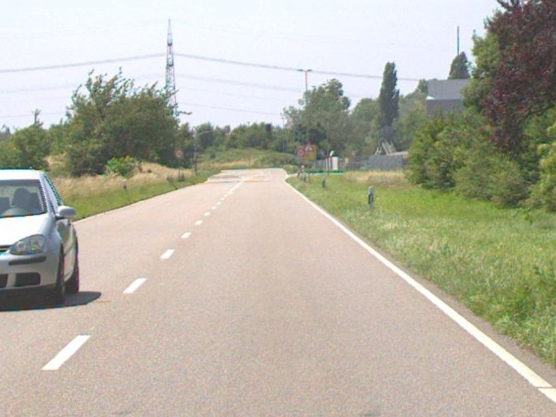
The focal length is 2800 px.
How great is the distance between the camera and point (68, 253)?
3015cm

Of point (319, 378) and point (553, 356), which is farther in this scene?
point (553, 356)

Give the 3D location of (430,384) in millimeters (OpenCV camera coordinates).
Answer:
(1047, 1202, 19222)

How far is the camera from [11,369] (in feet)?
67.0

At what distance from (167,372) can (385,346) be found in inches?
129

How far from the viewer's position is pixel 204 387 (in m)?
18.9

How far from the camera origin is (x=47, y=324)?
26375 millimetres

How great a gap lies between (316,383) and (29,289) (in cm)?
1092

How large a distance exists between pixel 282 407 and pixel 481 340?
6.49 m

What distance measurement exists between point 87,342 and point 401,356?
296 cm

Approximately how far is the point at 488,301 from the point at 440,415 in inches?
508

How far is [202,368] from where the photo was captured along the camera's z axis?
20.6 meters

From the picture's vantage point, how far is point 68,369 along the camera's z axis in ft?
67.2

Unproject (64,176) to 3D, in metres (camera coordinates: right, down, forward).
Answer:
(-2.42, -0.36, 31.68)

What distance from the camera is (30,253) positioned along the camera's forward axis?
97.6ft

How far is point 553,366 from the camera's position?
20801 millimetres

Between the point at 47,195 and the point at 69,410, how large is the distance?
581 inches

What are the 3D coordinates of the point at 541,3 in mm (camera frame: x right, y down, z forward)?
(6449, -4971, 68432)

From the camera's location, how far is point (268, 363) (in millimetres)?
21192
